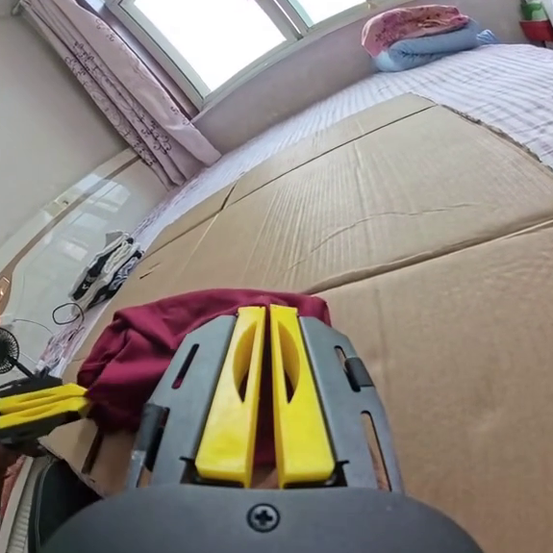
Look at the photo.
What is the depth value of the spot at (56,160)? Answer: It's 138.8 cm away.
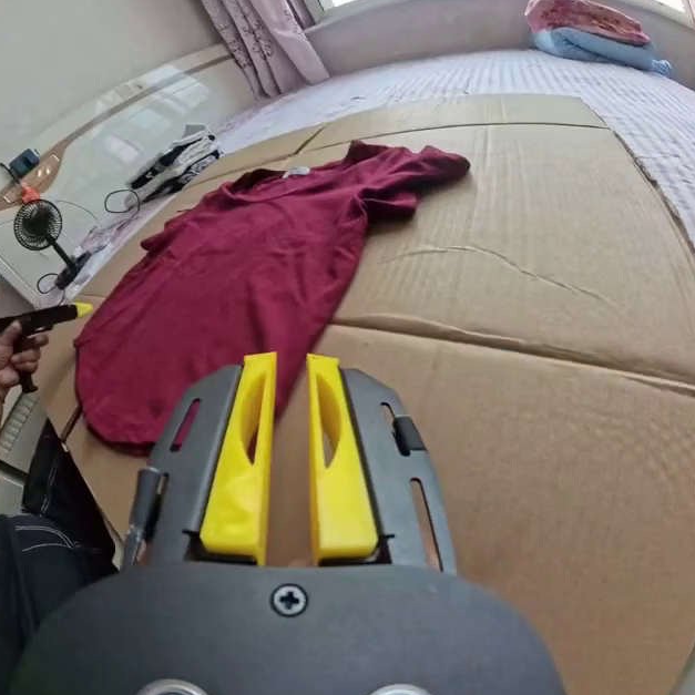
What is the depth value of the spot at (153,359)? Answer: It's 31.6 cm away.
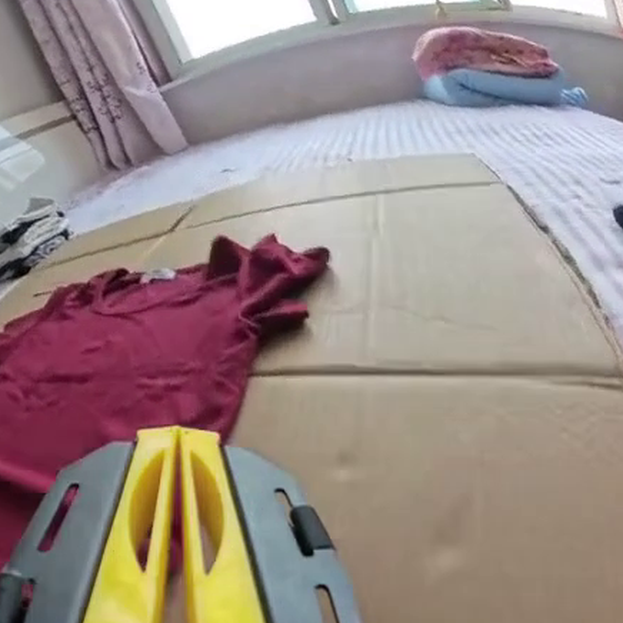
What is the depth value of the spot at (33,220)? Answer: It's 107.4 cm away.
